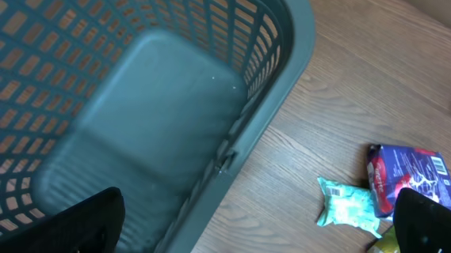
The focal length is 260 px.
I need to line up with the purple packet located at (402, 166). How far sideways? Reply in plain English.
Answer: That's 0.243 meters right.
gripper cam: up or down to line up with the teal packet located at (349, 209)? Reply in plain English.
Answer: It has to go down to point at the teal packet located at (349, 209).
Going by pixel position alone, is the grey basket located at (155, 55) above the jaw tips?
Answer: Yes.
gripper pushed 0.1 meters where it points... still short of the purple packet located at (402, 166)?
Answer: Yes
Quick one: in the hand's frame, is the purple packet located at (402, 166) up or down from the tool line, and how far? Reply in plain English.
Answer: The up/down move of the end effector in its own frame that lines it up with the purple packet located at (402, 166) is 0.194 meters down.
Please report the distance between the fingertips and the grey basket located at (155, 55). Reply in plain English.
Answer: Roughly 0.447 meters.
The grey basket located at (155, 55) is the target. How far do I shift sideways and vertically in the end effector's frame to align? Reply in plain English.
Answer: The sideways and vertical offset from the gripper's axis to the grey basket located at (155, 55) is 0.185 meters left and 0.044 meters down.
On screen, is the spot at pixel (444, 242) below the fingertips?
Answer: Yes.
